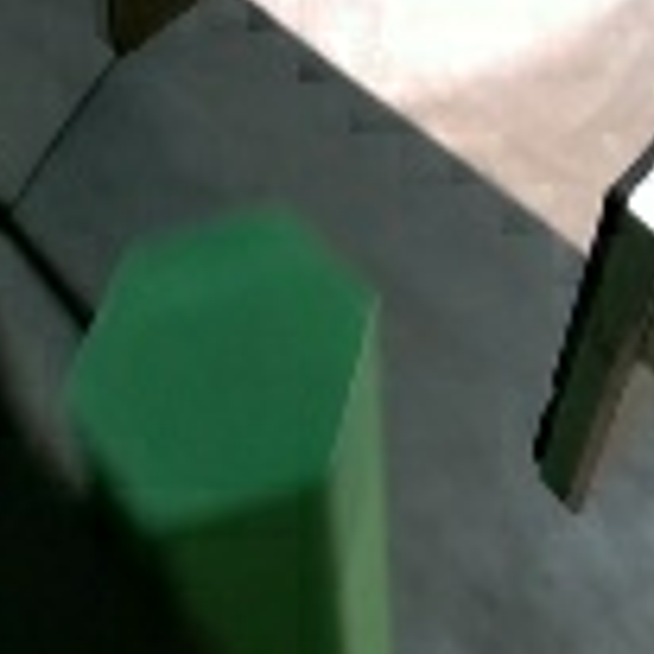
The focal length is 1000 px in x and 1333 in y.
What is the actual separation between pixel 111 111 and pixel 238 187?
0.089 meters

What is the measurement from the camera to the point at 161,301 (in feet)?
0.434

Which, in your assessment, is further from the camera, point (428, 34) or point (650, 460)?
point (428, 34)

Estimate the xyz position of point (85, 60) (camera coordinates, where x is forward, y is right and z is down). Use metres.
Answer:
(0.543, -0.132, -0.109)

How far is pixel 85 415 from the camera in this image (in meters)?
0.124

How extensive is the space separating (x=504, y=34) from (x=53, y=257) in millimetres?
296

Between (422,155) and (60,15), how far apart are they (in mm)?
199

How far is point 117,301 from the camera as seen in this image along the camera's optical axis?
0.133 m

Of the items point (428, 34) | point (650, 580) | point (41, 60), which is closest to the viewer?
point (650, 580)

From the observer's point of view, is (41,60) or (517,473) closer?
(517,473)

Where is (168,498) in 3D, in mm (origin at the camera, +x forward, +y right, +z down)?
(116, -19, 15)

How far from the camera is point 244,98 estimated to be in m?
0.542

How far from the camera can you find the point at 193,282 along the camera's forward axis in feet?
0.438

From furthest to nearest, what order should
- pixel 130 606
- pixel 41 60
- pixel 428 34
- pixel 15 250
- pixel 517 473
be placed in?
pixel 428 34, pixel 41 60, pixel 15 250, pixel 517 473, pixel 130 606

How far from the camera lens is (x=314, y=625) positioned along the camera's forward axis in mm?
132

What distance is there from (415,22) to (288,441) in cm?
54.9

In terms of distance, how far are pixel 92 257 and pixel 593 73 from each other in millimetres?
296

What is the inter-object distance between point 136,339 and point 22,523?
0.081 ft

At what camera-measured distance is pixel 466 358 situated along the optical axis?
430 mm

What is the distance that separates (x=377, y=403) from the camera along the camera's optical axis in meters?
0.137

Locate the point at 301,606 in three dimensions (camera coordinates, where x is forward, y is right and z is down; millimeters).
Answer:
(129, -3, 27)

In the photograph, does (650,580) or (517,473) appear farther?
(517,473)

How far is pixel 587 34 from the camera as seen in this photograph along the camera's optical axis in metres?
0.583
